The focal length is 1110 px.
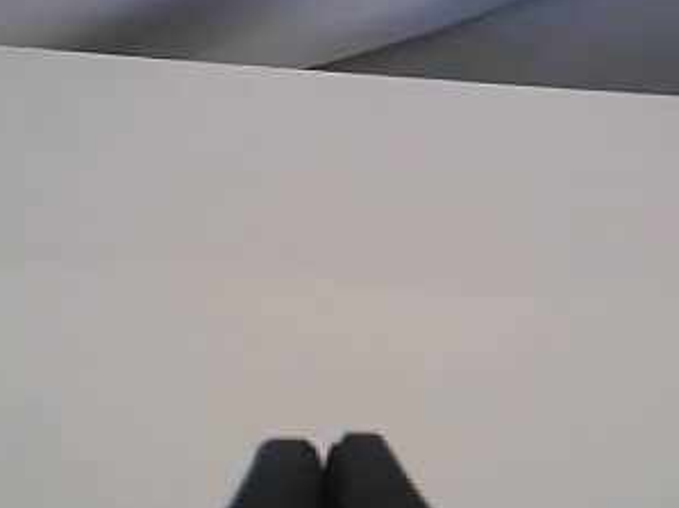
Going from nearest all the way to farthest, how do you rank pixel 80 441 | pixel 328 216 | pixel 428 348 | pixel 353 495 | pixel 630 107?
pixel 353 495
pixel 80 441
pixel 428 348
pixel 328 216
pixel 630 107

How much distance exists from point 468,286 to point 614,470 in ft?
0.402

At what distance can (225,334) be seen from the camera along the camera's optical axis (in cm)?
46.1

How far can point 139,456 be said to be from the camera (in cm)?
39.7

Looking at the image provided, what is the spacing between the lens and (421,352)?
45.7cm

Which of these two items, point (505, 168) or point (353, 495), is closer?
point (353, 495)

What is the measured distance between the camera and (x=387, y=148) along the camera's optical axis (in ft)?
2.016

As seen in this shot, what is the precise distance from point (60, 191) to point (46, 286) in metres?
0.086

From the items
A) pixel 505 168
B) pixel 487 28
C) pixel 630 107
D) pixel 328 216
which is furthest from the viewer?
pixel 487 28

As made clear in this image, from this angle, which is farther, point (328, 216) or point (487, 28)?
point (487, 28)

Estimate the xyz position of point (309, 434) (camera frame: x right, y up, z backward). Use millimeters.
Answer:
(-11, -67, -412)

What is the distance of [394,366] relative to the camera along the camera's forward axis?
449 millimetres

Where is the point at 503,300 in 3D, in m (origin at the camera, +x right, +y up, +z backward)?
(0.072, -0.021, -0.493)

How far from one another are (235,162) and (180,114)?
65 millimetres

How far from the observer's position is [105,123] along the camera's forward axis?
62.3cm

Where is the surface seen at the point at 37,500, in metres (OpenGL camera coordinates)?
(-0.102, -0.084, -0.377)

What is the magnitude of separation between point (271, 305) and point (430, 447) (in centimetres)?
10.8

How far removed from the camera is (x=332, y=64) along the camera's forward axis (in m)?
0.977

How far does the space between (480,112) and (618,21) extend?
337 millimetres

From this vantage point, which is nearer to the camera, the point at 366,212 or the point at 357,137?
the point at 366,212

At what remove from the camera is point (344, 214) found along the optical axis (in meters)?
0.550

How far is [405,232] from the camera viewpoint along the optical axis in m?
0.538

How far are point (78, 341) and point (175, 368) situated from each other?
4.5cm
